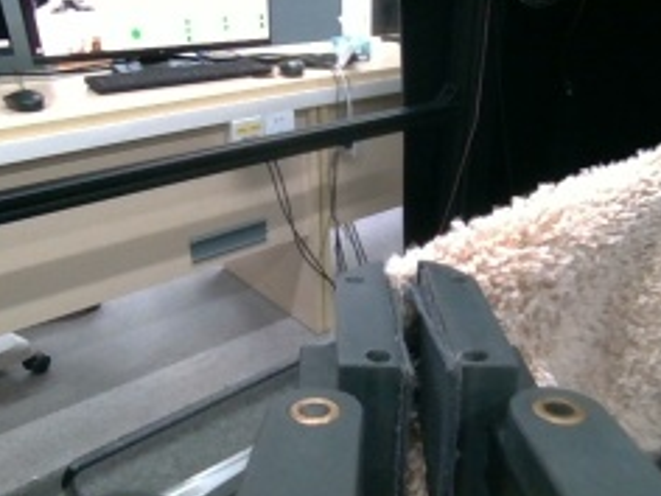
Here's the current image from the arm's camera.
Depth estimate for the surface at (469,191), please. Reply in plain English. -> Roughly 4.7 ft.
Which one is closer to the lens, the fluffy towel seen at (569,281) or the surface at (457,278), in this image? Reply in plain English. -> The surface at (457,278) is closer to the camera.
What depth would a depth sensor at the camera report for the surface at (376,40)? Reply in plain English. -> Depth: 6.5 ft.
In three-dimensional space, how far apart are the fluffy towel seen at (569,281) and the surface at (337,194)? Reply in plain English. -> About 5.0 ft, straight-line.
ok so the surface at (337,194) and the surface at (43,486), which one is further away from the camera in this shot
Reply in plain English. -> The surface at (337,194), by depth.
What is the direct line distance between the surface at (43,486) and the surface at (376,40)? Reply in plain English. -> Roughly 5.1 ft.
